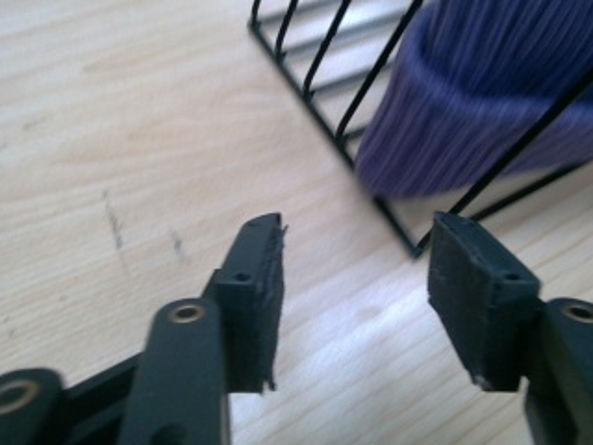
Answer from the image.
How much further away from here is the surface at (367, 132) than the surface at (573, 305)?
[a] 1.9 inches
[b] 3.1 inches
[b]
How much further away from here is the surface at (132, 282) than the surface at (501, 82)?
[a] 6.4 inches
[b] 13.1 inches
[c] 3.2 inches
[d] 1.6 inches
[d]
How much further away from here is the surface at (219, 206) than the surface at (425, 130)?
[a] 5.1 inches
[b] 8.4 inches
[c] 3.1 inches
[d] 1.9 inches
[d]
Is the camera more than 3 inches away from the surface at (106, 243)?
[a] Yes
[b] No
[a]
Next, the distance between the surface at (219, 206) and the surface at (501, 82).
[a] 4.5 inches
[b] 2.1 inches
[c] 1.0 inches
[d] 0.5 inches
[a]
How distant is the surface at (106, 243) from the surface at (573, 305)?
[a] 3.4 inches
[b] 6.2 inches
[b]
